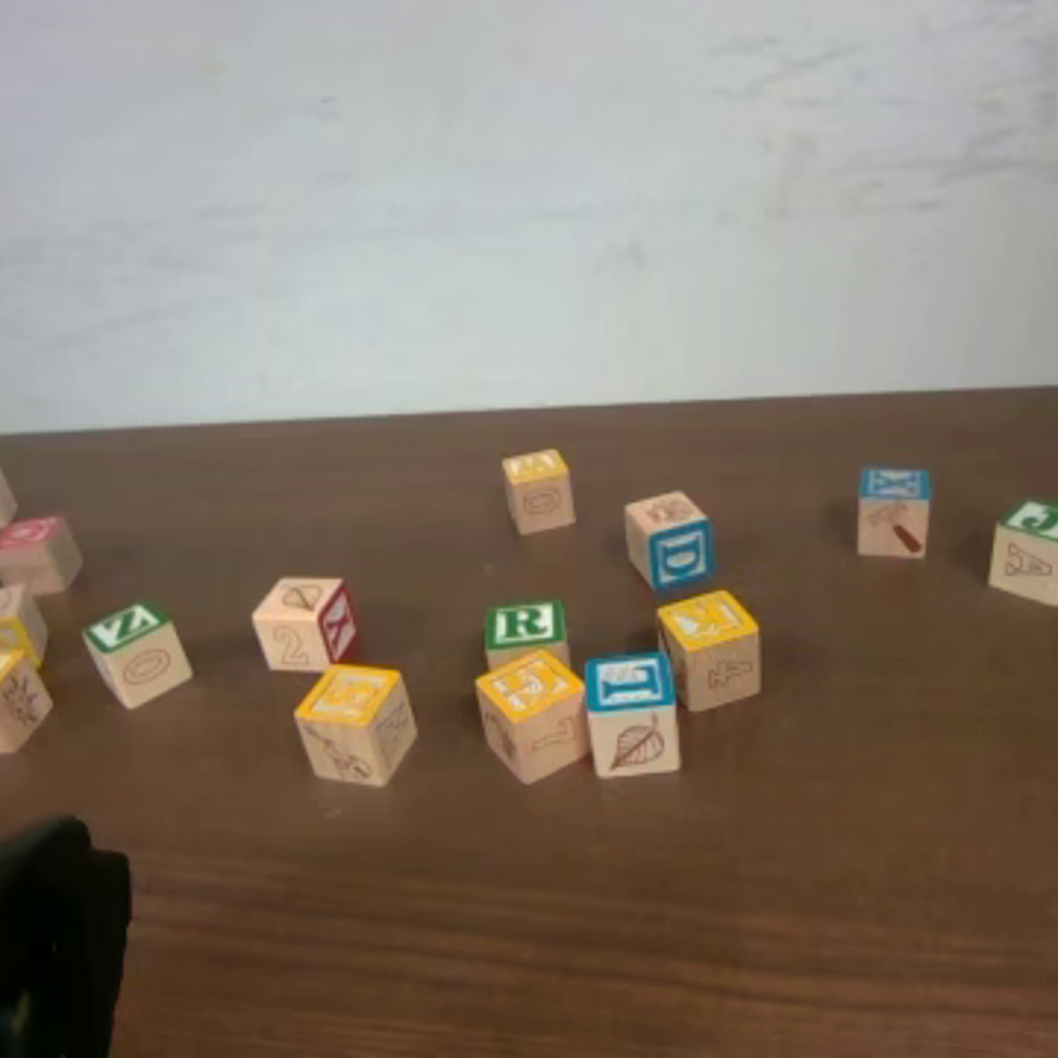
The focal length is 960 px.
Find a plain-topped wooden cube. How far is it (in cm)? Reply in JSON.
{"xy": [304, 615], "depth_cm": 40.1}
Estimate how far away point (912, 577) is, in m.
0.42
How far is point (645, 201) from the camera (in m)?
0.56
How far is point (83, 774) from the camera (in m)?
0.37
